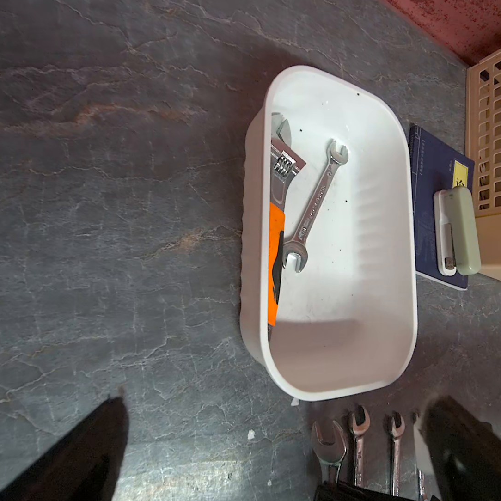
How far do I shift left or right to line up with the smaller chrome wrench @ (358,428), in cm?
Estimate: 8.4 centimetres to the right.

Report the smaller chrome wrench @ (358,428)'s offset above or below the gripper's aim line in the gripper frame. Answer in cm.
It's 22.1 centimetres down in the gripper's frame.

